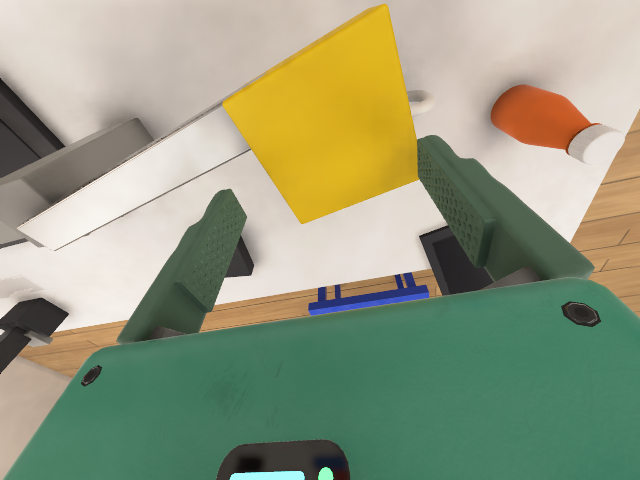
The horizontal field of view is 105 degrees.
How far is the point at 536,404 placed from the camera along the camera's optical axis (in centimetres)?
3.2

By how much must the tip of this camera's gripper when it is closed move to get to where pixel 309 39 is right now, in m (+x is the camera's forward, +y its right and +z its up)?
(0.114, -0.012, 0.174)

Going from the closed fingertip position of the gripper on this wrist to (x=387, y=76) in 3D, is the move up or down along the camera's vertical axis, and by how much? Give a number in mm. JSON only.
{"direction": "up", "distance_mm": 47}

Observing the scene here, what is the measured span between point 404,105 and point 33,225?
0.941ft

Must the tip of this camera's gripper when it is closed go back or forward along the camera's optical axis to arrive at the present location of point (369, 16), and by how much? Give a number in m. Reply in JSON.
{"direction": "back", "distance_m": 0.035}

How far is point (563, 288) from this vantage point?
4.2 centimetres

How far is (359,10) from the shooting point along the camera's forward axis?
0.242 meters

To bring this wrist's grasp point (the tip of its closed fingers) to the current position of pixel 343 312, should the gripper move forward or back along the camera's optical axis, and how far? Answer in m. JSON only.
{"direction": "back", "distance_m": 0.092}

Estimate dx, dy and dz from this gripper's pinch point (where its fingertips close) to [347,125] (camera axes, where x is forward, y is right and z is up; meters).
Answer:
(-0.006, 0.014, 0.030)

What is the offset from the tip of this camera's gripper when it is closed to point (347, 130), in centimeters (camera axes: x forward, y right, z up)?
(-0.4, 1.4, 2.8)

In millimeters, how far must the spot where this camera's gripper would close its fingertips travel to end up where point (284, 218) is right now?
272

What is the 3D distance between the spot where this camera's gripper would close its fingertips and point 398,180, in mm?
52

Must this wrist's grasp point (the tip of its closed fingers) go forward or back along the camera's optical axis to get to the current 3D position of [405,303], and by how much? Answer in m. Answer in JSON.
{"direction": "back", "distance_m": 0.094}

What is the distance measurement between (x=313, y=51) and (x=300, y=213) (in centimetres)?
9.2

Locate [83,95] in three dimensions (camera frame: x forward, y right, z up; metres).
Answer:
(0.292, -0.278, 0.170)

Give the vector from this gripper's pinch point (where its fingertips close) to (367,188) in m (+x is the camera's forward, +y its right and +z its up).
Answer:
(0.020, 0.030, 0.001)

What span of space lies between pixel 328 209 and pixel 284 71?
84 millimetres

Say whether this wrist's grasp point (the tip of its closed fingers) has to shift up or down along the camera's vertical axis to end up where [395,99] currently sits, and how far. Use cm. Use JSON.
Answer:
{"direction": "up", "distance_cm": 4.0}

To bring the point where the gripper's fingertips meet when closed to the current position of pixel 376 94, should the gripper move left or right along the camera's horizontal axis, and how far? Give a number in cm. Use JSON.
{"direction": "right", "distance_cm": 2.7}

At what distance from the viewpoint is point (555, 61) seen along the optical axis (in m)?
0.267
